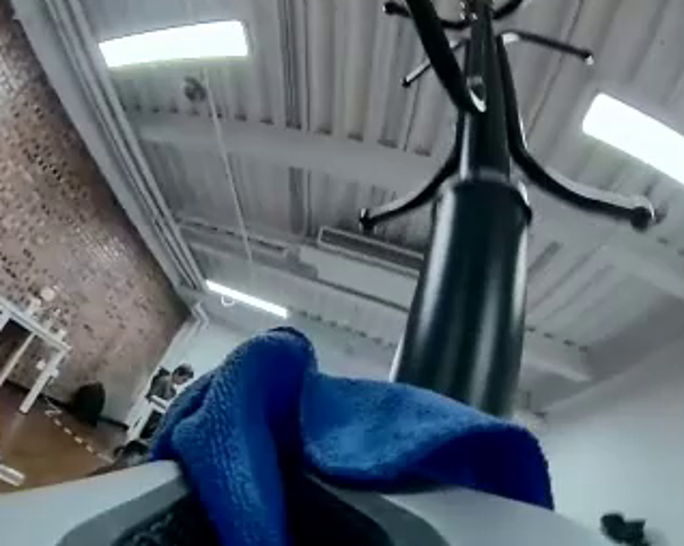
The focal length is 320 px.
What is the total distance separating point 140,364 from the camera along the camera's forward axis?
14.377 ft

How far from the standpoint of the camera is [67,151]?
91.40 inches

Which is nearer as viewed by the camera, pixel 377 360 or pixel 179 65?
pixel 179 65

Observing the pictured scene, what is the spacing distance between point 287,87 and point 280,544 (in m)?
2.740

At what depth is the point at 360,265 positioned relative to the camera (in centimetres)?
323.2

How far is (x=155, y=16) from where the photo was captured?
6.297 feet

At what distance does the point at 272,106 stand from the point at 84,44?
1.680m

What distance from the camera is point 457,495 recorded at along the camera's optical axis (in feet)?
0.283

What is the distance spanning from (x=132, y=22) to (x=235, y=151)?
1.472 m

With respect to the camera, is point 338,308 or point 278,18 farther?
point 338,308

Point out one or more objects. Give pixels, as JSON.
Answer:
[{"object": "blue cloth", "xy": [291, 435]}]

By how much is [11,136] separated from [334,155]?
271.3cm

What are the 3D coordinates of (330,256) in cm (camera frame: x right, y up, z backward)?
(-11.5, 16.3, -328.1)

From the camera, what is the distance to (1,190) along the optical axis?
175.1 cm

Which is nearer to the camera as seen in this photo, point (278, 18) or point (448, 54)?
point (448, 54)

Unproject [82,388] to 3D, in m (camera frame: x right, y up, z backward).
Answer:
(-3.282, -1.507, -3.185)

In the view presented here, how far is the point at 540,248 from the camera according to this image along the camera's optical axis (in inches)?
108.46

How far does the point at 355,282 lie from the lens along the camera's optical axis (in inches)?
137.35
